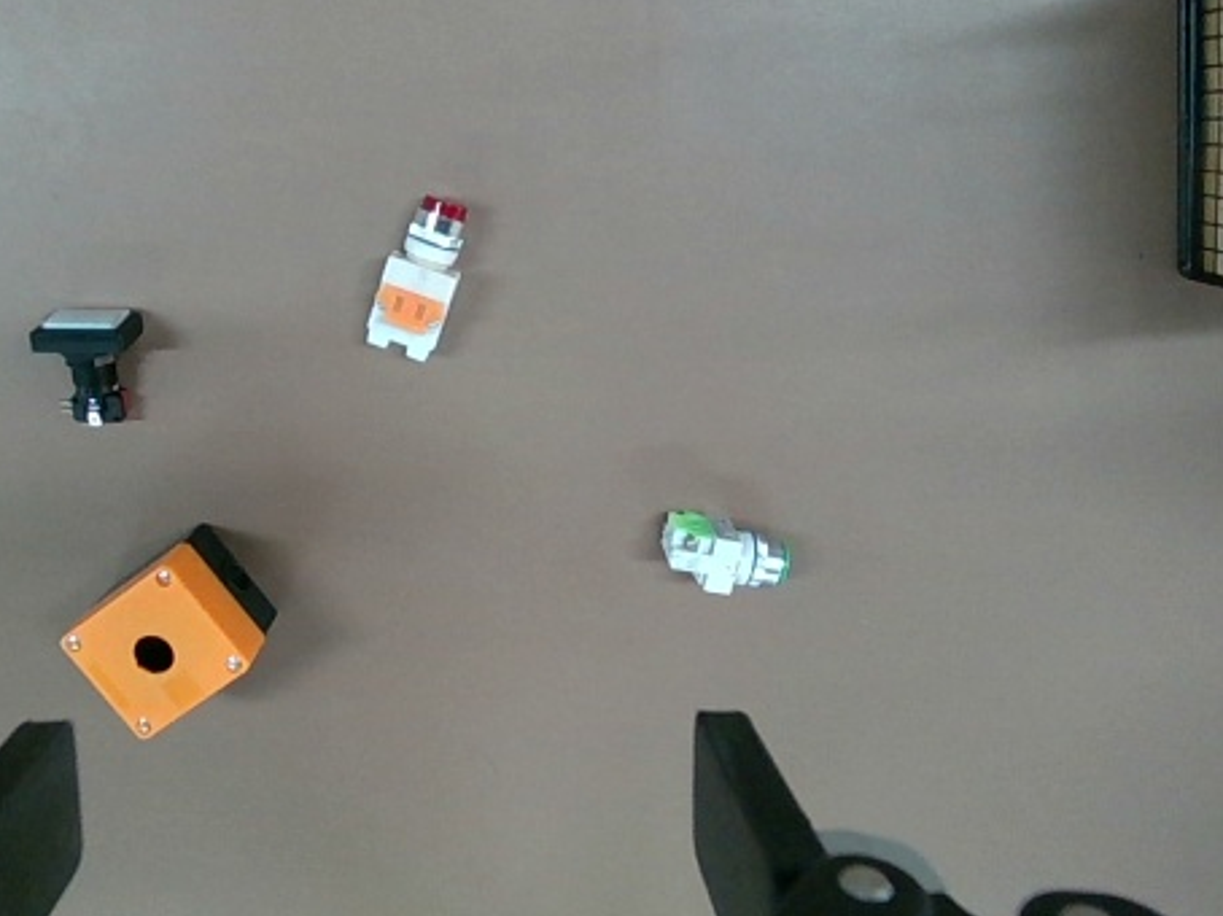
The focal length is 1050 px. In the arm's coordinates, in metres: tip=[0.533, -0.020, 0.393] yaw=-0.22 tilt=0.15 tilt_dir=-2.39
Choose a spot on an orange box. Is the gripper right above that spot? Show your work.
Orange box: at (176, 631)
Where the gripper would land: (501, 304)
Error right in the image ≈ -0.167 m
Error up in the image ≈ -0.159 m
Image right, in the arm's axes = (cos(yaw), sin(yaw)) = (cos(-0.22), sin(-0.22)) = (0.976, -0.218)
Image up, in the arm's axes = (-sin(yaw), cos(yaw)) = (0.218, 0.976)
Move = error right × image right + error up × image up = -0.167 × (0.976, -0.218) + (-0.159) × (0.218, 0.976) = (-0.198, -0.119) m
Target = tip + move = (0.533, -0.020) + (-0.198, -0.119) = (0.335, -0.139) m
Distance to move = √((-0.198)² + (-0.119)²) = 0.231 m
Lined up (within 0.02 m)? 0.231 ≥ 0.02, so no
